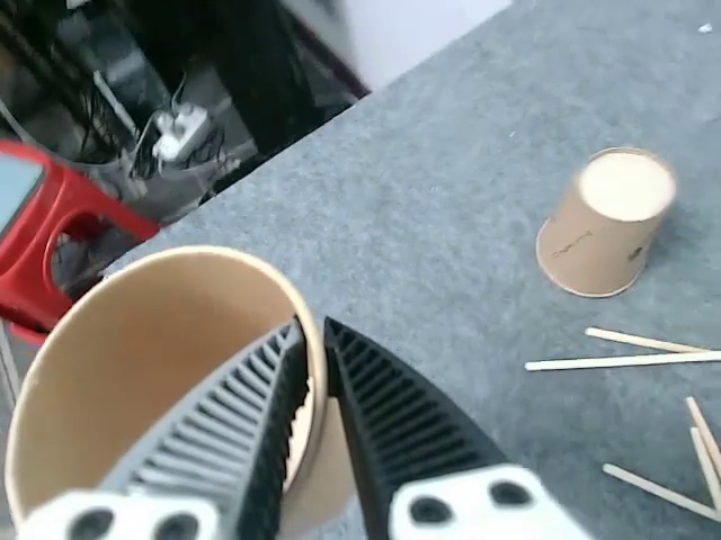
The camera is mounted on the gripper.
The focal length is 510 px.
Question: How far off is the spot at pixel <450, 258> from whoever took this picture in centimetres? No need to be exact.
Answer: 38

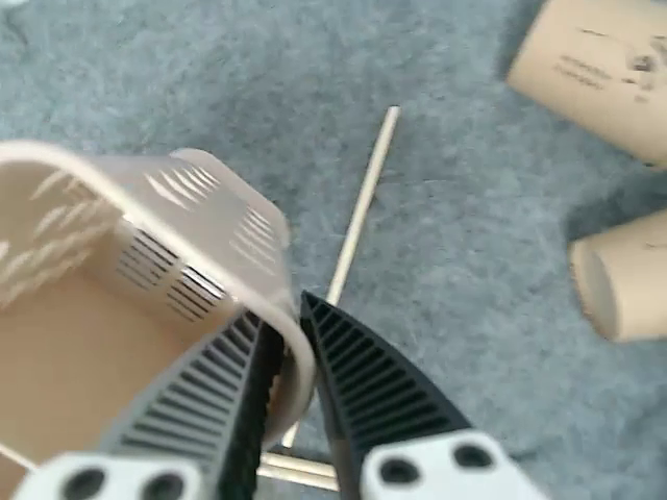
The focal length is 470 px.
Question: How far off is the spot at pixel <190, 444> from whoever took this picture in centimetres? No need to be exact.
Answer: 8

